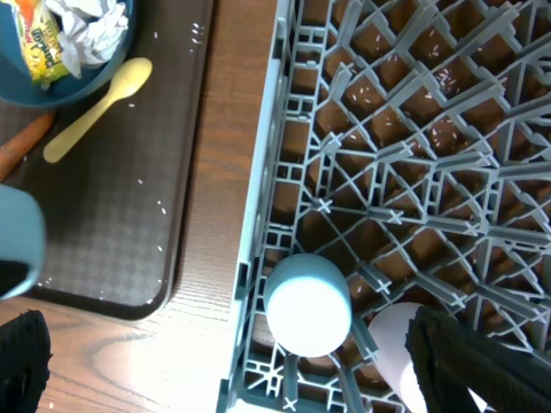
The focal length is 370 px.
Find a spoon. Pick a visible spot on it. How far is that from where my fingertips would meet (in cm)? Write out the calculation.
Where the fingertips would meet: pixel (220, 341), depth ≈ 9.5 cm
Spoon: pixel (134, 72), depth ≈ 39.7 cm
Forward = object depth − fingertip depth = 39.7 − 9.5 = 30.2 cm
Right of the fingertips ≈ -9.2 cm
Down from the fingertips ≈ -17.6 cm
Total distance = √(forward² + right² + down²) = √(30.2² + (-9.2)² + (-17.6)²) = 36.1 cm
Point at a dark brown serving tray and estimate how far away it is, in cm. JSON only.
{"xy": [108, 194], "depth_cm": 41.4}
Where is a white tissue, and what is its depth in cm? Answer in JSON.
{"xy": [91, 39], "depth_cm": 36.7}
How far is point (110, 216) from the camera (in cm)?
41.4
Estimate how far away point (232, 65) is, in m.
0.389
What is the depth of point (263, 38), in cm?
38.3
